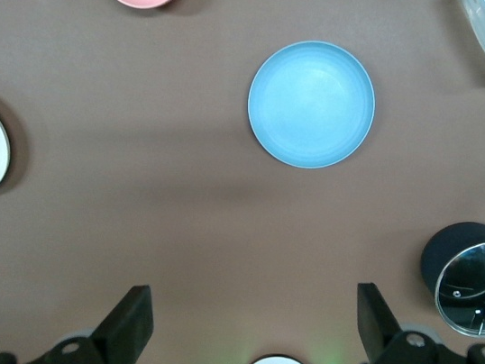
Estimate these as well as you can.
Input: Can you estimate how wide the blue plate actually is? Round it.
Output: About 20 centimeters
Input: What's the distance from my viewpoint to the blue plate? Round it.
Output: About 57 centimeters
